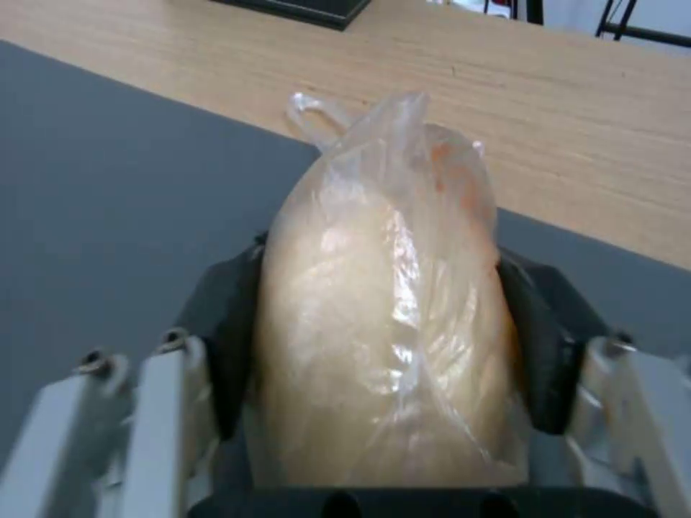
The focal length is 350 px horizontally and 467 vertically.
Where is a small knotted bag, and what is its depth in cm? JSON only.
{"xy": [382, 303], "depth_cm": 8.9}
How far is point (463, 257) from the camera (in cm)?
9.6
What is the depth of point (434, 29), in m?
0.314
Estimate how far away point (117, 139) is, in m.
0.188
